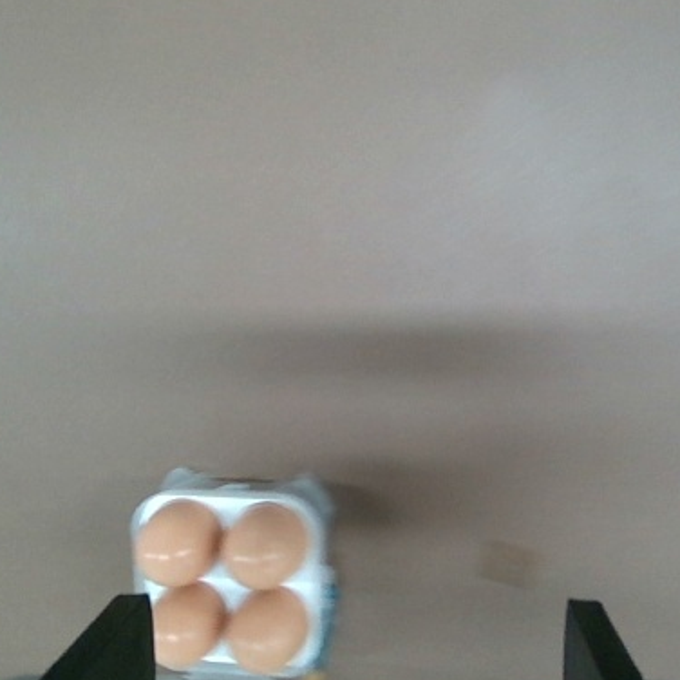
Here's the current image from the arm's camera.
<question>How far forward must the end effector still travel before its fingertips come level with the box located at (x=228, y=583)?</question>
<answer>7.9 in.</answer>
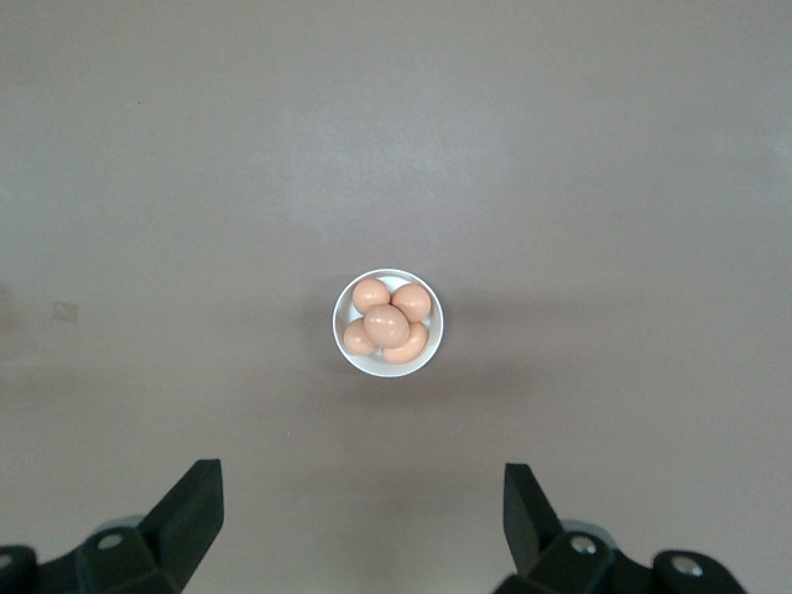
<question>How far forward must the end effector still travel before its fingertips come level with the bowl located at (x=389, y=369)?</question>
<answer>14.5 in.</answer>
